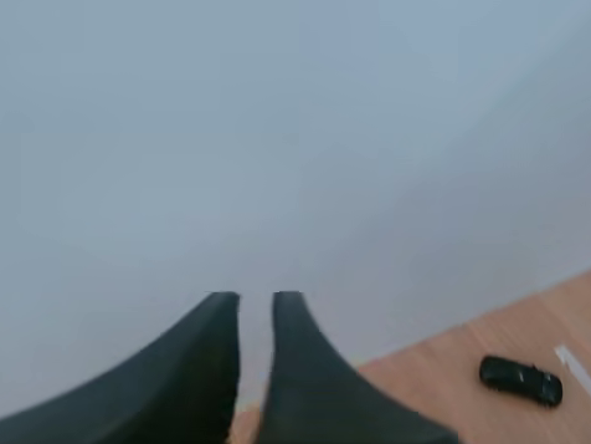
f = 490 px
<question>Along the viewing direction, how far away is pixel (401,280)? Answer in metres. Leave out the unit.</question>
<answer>0.390</answer>
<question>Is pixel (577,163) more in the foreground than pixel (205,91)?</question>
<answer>Nope</answer>
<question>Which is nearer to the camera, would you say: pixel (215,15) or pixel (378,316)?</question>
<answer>pixel (215,15)</answer>
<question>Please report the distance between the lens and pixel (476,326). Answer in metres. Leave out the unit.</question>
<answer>0.493</answer>
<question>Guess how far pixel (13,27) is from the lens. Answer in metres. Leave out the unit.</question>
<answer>0.171</answer>
